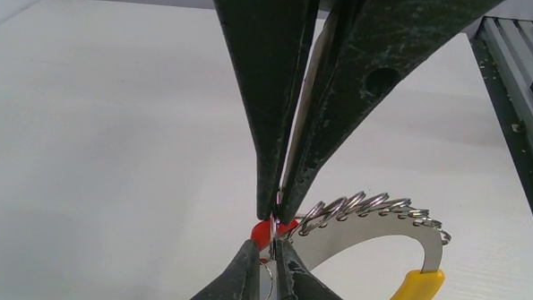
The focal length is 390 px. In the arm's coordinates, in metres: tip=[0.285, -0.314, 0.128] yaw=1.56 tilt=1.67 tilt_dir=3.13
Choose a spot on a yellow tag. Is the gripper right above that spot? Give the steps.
Yellow tag: pixel (416, 293)
Spot straight below the gripper: (267, 247)
Gap right in the image ≈ 0.070 m
Gap up in the image ≈ 0.006 m (measured parallel to the ground, though from here the point appears below the landing spot)
Image right, in the arm's axes = (cos(yaw), sin(yaw)) = (cos(1.56), sin(1.56)) = (0.011, 1.000)
Image up, in the arm's axes = (-sin(yaw), cos(yaw)) = (-1.000, 0.011)
Move = gap right × image right + gap up × image up = 0.070 × (0.011, 1.000) + 0.006 × (-1.000, 0.011) = (-0.005, 0.070) m
Goal = tip + move = (0.285, -0.314) + (-0.005, 0.070) = (0.280, -0.244) m
Distance to move = √((-0.005)² + 0.070²) = 0.070 m
Lined up (within 0.02 m)? 0.070 ≥ 0.02, so no
